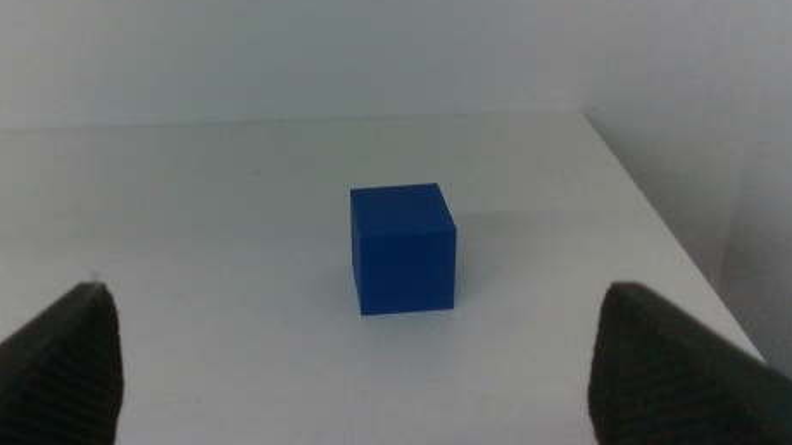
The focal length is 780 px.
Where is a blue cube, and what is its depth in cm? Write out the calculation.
Position in the image: (402, 247)
Edge pixels: (400, 187), (409, 311)
Apparent span = √((409 - 400)² + (311 - 187)²) = 124 px
Actual span ≈ 6.6 cm
Depth = focal length · actual span / apparent span = 780 · 6.6 / 124 = 41.5 cm
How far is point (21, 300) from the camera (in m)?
0.438
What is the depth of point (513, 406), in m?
0.364
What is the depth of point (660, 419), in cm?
9.8
